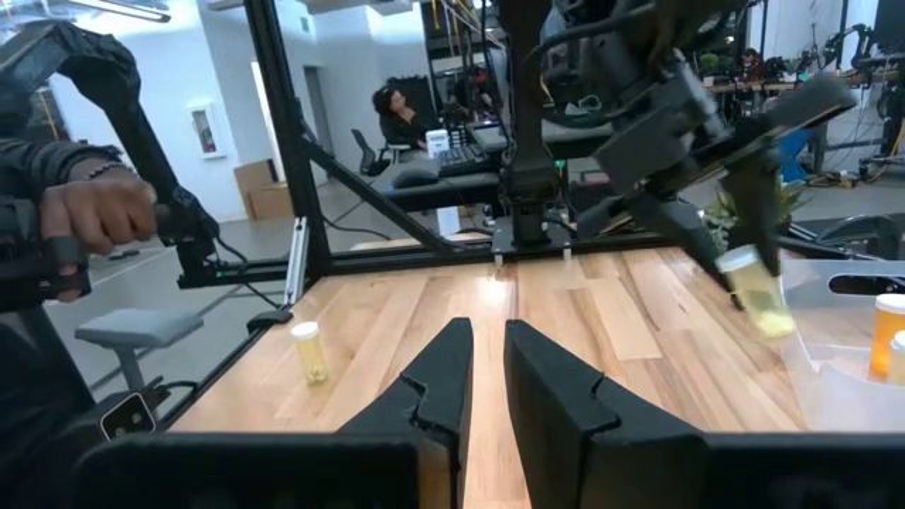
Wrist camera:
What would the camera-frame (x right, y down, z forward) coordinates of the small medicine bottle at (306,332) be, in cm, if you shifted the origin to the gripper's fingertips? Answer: -15.5, 5.8, 35.4
